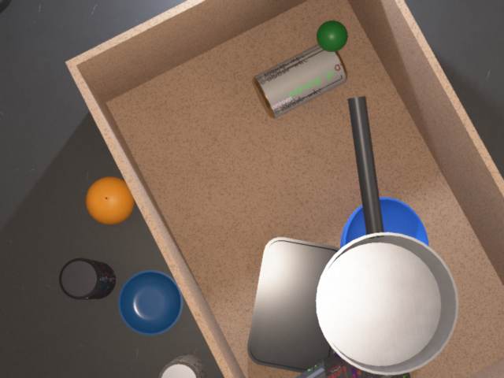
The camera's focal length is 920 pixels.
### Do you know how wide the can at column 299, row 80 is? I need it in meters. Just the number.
0.06

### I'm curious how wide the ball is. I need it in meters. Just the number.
0.04

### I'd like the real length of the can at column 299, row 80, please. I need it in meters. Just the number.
0.13

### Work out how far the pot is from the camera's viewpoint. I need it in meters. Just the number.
1.20

